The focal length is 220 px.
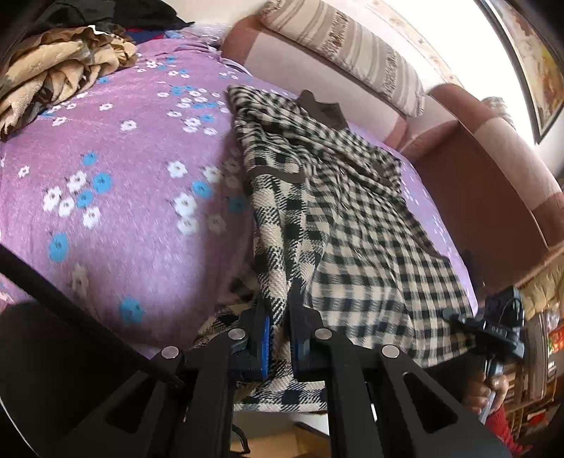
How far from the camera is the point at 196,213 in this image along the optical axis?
0.208 metres

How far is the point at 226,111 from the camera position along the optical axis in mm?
345

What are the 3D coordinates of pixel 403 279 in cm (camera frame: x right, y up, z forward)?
(19.2, -6.7, 29.4)

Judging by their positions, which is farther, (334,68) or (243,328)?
(334,68)

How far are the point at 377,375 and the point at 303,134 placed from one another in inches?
14.35

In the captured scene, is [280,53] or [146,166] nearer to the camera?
[146,166]

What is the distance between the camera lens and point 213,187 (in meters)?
0.236

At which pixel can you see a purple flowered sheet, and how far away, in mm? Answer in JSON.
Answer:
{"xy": [123, 197], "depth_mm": 173}

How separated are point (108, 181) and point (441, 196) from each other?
1.060 metres

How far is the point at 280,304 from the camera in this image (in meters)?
0.106

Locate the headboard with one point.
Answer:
[494,183]

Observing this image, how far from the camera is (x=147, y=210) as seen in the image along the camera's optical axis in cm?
18.1

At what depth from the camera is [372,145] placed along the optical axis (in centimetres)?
56.0

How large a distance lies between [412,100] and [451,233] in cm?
58.1

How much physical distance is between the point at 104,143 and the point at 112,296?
0.192 m

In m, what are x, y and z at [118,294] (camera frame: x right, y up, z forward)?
(-0.128, -0.046, 0.133)

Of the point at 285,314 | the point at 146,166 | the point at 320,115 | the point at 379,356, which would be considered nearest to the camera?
the point at 379,356

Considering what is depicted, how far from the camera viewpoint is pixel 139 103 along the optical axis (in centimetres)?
25.0

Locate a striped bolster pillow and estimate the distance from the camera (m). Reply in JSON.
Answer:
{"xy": [349, 56], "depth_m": 0.536}

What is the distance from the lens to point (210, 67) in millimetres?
444

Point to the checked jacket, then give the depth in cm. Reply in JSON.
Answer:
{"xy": [353, 226], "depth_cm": 30.0}
